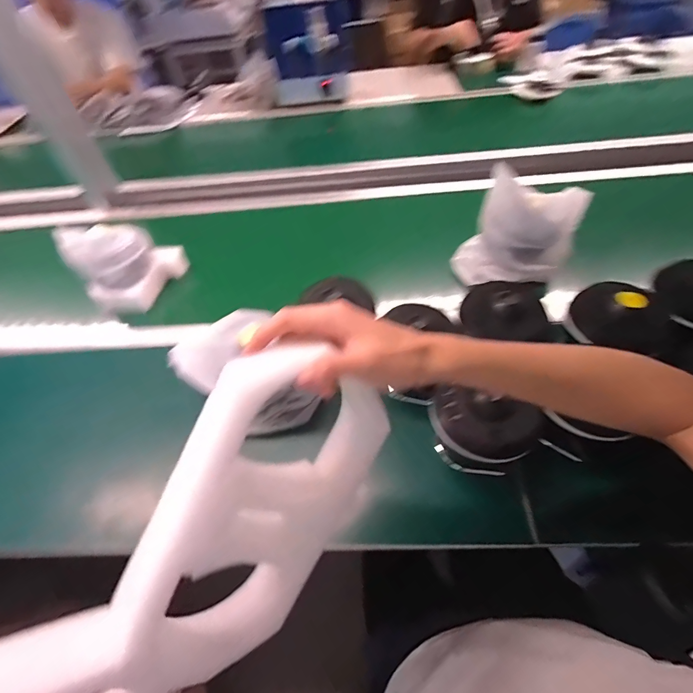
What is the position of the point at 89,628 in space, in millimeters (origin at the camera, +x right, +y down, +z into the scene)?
(-199, 219, 299)

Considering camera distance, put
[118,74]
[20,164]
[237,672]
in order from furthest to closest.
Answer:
[118,74], [20,164], [237,672]

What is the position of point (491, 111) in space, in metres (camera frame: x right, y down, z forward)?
(0.494, -0.800, 1.312)

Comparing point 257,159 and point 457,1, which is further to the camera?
point 257,159

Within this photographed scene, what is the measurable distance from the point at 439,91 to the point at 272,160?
680mm

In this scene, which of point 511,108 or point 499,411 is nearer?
point 499,411

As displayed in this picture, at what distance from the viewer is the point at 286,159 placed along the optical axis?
60.86 inches

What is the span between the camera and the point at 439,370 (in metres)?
0.309

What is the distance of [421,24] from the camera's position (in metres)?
1.385

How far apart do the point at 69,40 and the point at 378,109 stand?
1.223 meters

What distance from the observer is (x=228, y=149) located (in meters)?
1.584

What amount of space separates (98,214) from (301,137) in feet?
2.608

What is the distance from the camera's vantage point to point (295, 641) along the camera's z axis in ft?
3.006

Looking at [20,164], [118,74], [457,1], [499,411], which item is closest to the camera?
[499,411]

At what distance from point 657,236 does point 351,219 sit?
859mm

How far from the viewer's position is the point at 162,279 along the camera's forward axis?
2.654ft

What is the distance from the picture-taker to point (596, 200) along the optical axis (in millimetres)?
1106

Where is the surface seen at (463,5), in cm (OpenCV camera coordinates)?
(38.4, -112.2, 126.6)

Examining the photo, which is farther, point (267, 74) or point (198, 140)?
point (198, 140)

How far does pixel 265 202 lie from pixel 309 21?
0.580 m

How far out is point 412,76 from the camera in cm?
136.2

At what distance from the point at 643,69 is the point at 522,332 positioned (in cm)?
133.0

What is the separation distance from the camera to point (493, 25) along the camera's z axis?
1048 mm
